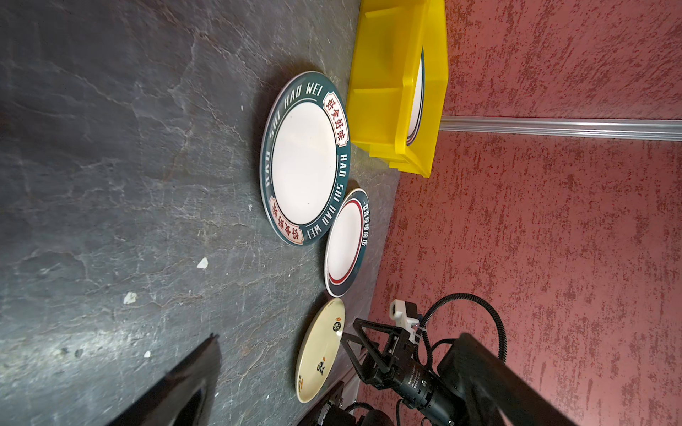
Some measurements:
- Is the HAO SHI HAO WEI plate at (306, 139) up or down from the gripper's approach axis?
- To aim directly at the HAO SHI HAO WEI plate at (306, 139), the end effector must shift, in its own frame, up.
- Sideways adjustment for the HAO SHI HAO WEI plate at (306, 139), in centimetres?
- For the HAO SHI HAO WEI plate at (306, 139): 3.3cm to the left.
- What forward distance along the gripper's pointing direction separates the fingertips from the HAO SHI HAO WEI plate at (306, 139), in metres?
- Around 0.222m to go.
